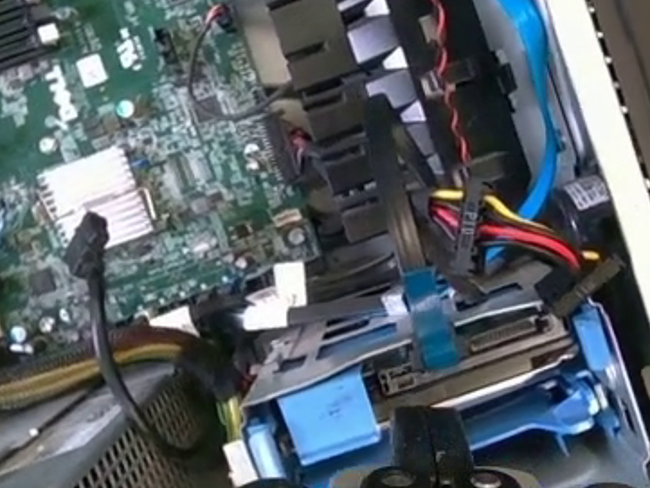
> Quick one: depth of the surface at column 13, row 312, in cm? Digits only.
36.5
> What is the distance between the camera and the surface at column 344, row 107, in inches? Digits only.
10.6
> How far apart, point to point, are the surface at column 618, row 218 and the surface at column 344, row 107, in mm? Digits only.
116
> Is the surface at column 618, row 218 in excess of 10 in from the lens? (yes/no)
no
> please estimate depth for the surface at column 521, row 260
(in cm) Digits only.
26.9
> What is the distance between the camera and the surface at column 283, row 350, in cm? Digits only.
27.5
